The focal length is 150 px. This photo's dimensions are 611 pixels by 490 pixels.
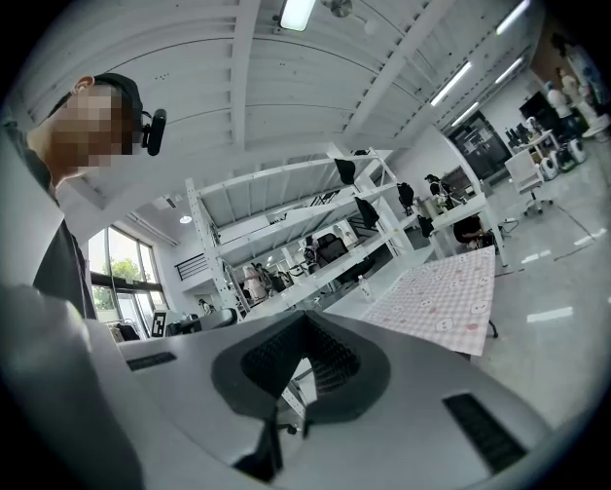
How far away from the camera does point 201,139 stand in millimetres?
1252

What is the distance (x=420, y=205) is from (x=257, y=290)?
4968 millimetres

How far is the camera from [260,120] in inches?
55.61

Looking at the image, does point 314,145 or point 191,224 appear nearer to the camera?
point 314,145

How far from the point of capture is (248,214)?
1.428m

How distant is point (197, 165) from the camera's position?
1.410m

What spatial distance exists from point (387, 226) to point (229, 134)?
2.364 metres

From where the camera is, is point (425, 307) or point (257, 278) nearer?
point (425, 307)

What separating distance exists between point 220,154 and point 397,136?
158.88 inches

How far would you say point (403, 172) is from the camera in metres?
3.943

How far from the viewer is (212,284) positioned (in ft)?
17.947

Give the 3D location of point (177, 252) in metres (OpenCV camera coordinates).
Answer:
(-5.426, 0.366, 5.113)

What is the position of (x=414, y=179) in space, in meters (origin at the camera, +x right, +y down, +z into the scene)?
(3.414, -2.020, 3.701)

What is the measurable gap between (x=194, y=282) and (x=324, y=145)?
21.965ft

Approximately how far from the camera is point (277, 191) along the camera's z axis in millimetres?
1307

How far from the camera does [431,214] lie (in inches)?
140.06

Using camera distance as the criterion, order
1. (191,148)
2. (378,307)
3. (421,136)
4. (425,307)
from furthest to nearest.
(421,136) > (191,148) > (378,307) > (425,307)

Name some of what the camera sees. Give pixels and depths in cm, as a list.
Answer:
- tablecloth [439,300]: 54.8 cm
